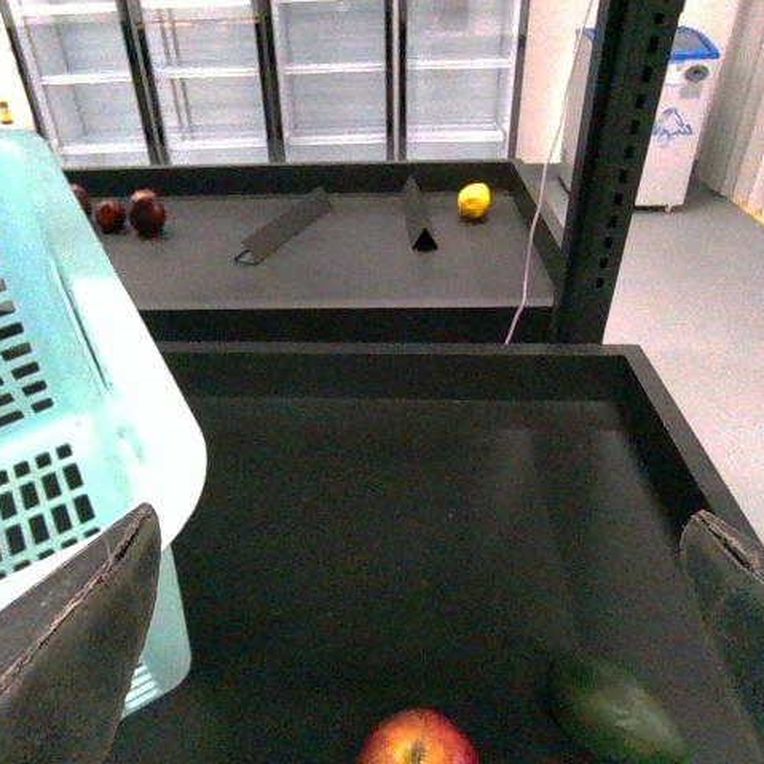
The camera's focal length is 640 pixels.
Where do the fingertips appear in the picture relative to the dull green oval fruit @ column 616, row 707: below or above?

above

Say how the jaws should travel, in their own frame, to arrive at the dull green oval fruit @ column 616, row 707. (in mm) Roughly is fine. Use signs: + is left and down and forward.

[-156, +324, +181]

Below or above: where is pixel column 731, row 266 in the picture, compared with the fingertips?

above

